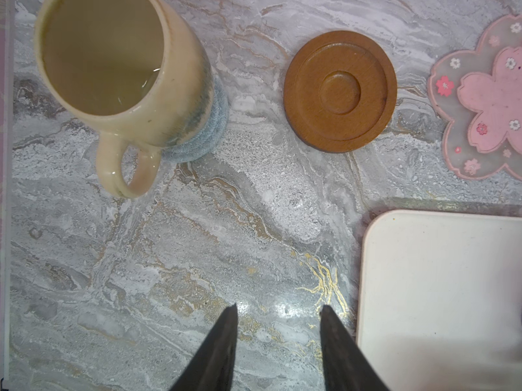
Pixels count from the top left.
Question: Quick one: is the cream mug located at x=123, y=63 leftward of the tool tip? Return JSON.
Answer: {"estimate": true}

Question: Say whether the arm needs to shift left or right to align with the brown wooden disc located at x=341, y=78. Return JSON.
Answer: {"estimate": "right"}

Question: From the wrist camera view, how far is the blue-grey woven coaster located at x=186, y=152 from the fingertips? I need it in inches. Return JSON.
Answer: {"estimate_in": 7.2}

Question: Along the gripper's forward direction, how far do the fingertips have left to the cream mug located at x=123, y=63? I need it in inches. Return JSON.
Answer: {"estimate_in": 5.9}

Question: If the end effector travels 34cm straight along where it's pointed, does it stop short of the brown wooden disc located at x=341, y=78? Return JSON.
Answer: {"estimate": false}

